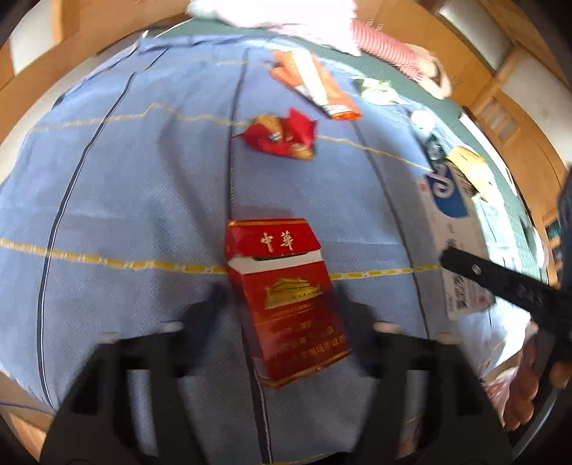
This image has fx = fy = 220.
The distance between the lens and the surface at [353, 89] is 340 millimeters.
The surface at [187, 262] is at a depth of 133 millimeters.
Along the camera's viewing axis, the surface at [297, 164] is 199 millimeters out.
A string stretched from the surface at [256, 282] to the surface at [353, 89] would measure 405 millimeters.
Of the pair the surface at [425, 301] and the surface at [256, 282], the one farther out is the surface at [425, 301].
